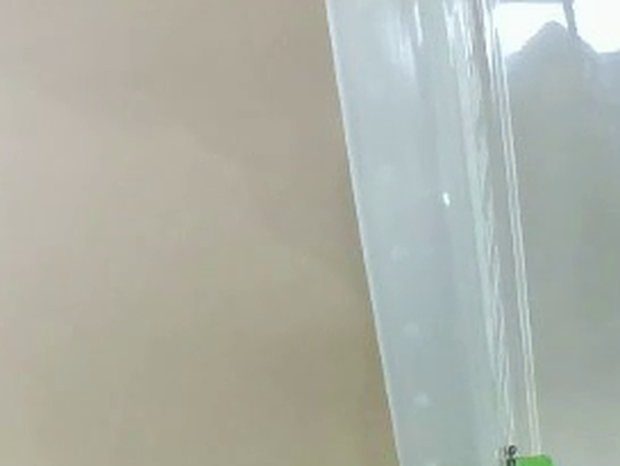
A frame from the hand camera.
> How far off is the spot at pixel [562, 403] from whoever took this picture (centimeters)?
20.0 cm
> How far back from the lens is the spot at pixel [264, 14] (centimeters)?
19.5 cm
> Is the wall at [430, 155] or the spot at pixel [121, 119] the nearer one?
the wall at [430, 155]
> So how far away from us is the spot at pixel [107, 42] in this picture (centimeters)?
20.8 cm
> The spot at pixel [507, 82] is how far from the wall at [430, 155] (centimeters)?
9.8 cm
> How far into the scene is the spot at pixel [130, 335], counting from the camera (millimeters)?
235 mm
